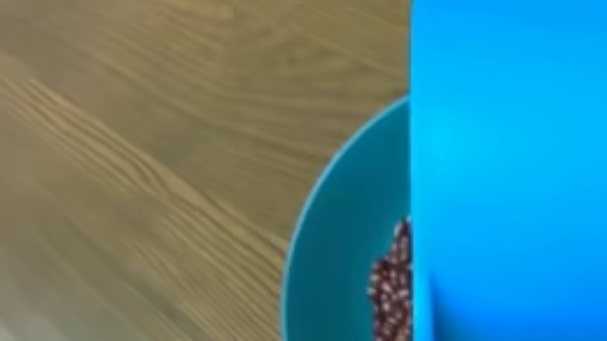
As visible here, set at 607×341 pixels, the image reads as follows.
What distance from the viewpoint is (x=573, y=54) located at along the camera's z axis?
0.291ft

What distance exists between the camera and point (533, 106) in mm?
86

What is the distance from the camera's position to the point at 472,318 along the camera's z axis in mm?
85

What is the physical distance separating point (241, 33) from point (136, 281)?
0.19m

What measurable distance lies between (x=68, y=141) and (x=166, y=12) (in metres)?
0.12

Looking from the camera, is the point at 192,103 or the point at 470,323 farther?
the point at 192,103

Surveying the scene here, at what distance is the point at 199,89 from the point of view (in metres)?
0.56

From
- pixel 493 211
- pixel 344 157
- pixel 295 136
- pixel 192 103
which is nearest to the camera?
pixel 493 211

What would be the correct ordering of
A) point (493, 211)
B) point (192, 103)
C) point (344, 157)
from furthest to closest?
point (192, 103) → point (344, 157) → point (493, 211)

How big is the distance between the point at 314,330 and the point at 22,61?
0.48m

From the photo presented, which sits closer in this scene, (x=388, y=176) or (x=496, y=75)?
(x=496, y=75)

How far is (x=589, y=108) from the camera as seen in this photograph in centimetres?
8.5

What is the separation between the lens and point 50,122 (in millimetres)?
655

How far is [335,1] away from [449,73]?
0.44 metres

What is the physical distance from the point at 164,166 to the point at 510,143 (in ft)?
1.60

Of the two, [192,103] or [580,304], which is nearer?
[580,304]

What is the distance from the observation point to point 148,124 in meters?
0.58

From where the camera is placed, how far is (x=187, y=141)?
55.3 centimetres

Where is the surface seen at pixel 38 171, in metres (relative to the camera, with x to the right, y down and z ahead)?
(-0.201, 0.002, 0.641)

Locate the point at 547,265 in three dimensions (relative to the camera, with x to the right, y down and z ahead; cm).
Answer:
(2.8, 1.1, 8.3)

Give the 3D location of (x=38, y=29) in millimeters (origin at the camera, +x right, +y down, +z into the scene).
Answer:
(-224, -122, 717)

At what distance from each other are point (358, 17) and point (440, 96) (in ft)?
1.40

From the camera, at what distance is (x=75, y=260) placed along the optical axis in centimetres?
57.7
